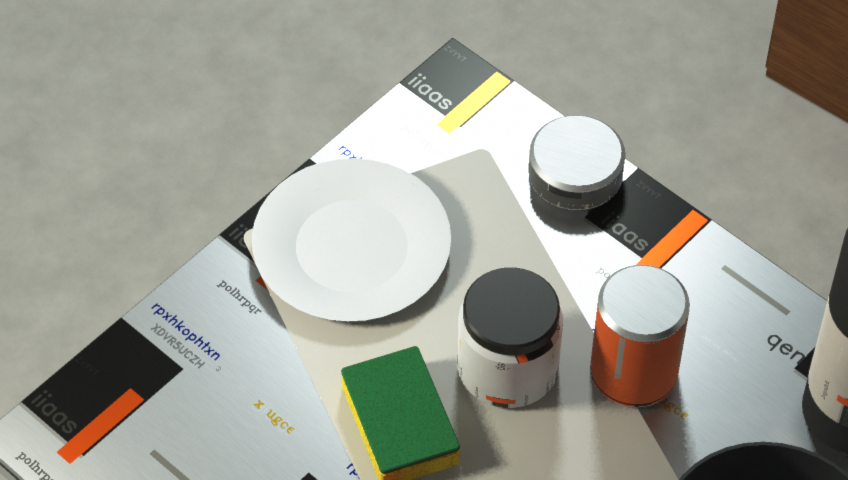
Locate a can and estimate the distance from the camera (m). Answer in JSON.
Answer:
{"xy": [639, 335], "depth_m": 1.849}

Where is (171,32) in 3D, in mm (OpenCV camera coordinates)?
(-362, -298, 3337)

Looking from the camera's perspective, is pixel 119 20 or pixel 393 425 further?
pixel 119 20

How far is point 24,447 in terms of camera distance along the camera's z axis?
1.92 m

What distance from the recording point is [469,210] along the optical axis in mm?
2053

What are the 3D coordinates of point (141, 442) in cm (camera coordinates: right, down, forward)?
(-23.3, 16.7, 191.8)

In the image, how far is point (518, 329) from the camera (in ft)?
6.13

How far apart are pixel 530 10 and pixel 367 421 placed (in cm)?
155.6

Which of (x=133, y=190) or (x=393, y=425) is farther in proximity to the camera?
(x=133, y=190)

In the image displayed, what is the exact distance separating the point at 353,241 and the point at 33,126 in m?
1.31

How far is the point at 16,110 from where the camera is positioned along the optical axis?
10.678 feet

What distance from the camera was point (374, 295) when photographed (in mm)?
1991

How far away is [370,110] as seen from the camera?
2118mm

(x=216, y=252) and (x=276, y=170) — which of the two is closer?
(x=216, y=252)

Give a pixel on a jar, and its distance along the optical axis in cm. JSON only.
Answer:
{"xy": [509, 337], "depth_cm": 186.4}

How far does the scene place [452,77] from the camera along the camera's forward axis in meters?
2.14

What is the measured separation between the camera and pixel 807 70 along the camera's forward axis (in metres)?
3.22

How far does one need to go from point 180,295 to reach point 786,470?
54.0 centimetres

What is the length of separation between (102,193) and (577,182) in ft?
4.20
